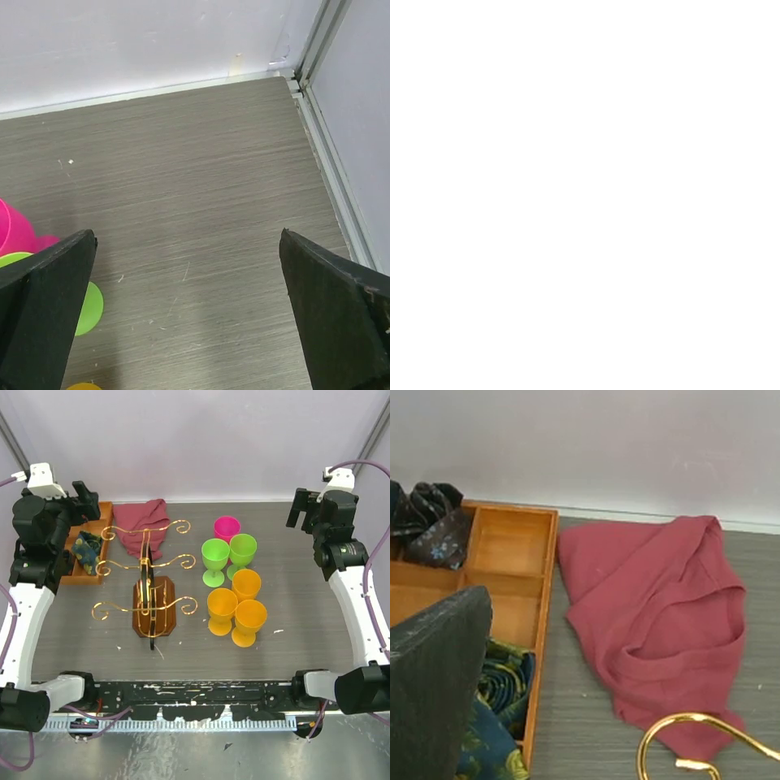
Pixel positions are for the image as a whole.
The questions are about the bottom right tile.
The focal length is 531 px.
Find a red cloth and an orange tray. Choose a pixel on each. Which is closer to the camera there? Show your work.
Red cloth: pixel (653, 611), depth ≈ 56.3 cm
Orange tray: pixel (519, 538), depth ≈ 62.2 cm
Comparison: 56.3 < 62.2
Closer to the camera: red cloth
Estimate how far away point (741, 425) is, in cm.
59.0
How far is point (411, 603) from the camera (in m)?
0.553
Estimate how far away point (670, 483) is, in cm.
65.9
